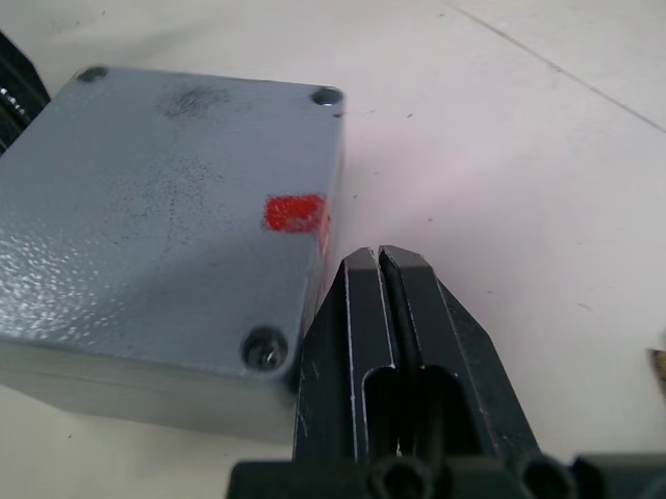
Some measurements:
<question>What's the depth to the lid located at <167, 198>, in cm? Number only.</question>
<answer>8.4</answer>
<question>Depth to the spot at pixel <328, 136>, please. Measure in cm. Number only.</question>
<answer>9.7</answer>
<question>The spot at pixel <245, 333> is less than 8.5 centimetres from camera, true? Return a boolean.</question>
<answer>true</answer>
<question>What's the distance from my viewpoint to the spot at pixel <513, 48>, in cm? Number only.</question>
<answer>22.0</answer>
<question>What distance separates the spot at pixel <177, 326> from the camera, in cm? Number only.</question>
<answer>6.8</answer>
